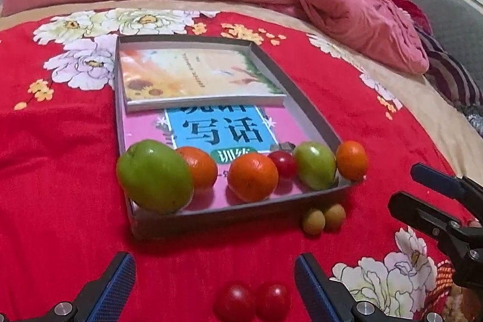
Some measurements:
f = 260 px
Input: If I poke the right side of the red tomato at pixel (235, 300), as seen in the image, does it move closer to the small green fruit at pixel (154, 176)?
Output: yes
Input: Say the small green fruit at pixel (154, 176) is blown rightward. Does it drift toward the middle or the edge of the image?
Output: the middle
